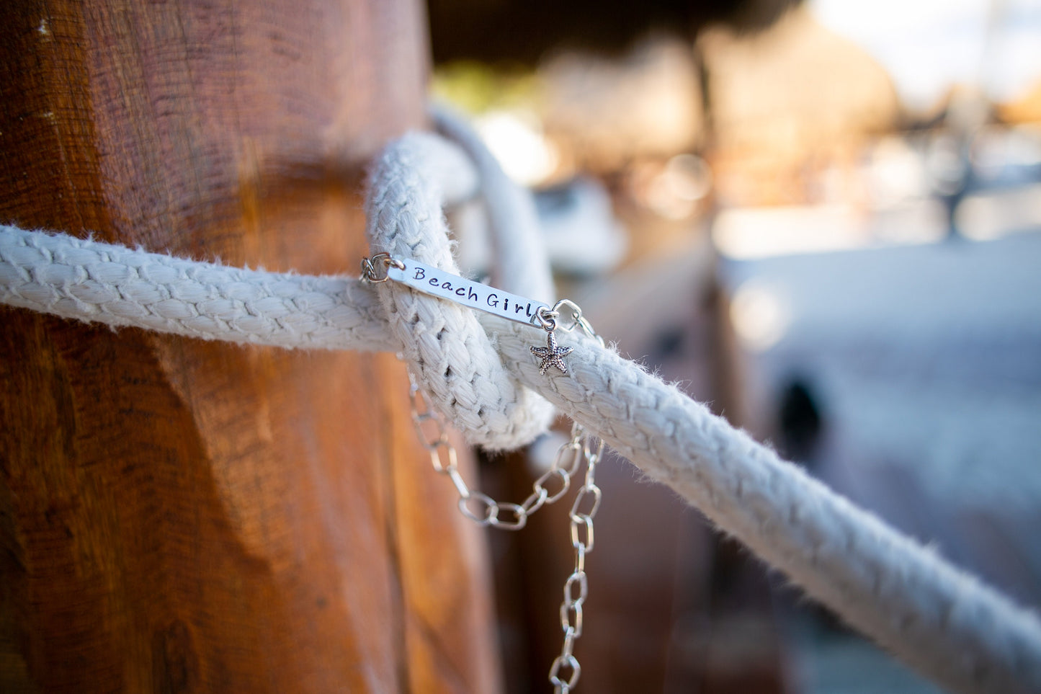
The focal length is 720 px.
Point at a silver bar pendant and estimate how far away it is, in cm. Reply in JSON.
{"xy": [465, 292], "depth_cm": 15.4}
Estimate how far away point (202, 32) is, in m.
0.161
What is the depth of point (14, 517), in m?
0.167
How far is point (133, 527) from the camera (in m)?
0.172
